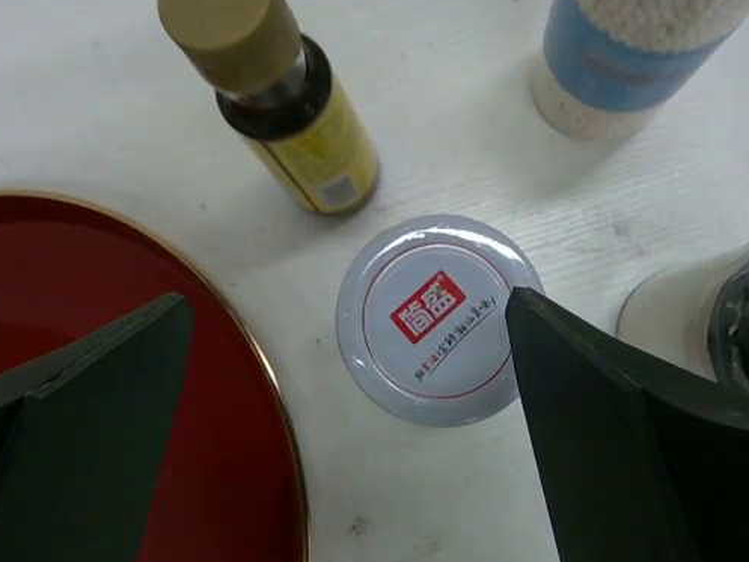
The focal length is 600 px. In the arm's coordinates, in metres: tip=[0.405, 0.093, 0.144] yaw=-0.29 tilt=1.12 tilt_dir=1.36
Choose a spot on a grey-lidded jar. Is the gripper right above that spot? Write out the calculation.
Grey-lidded jar: at (436, 338)
Going straight down, the gripper lands at: (364, 314)
Gap right in the image ≈ 0.021 m
Gap up in the image ≈ -0.007 m
Image right, in the arm's axes = (cos(yaw), sin(yaw)) = (cos(-0.29), sin(-0.29)) = (0.958, -0.286)
Image up, in the arm's axes = (-sin(yaw), cos(yaw)) = (0.286, 0.958)
Move = gap right × image right + gap up × image up = 0.021 × (0.958, -0.286) + (-0.007) × (0.286, 0.958) = (0.018, -0.013) m
Target = tip + move = (0.405, 0.093) + (0.018, -0.013) = (0.423, 0.080) m
Length of the move = √(0.018² + (-0.013)²) = 0.022 m
Lined up (within 0.02 m)? 0.022 ≥ 0.02, so no
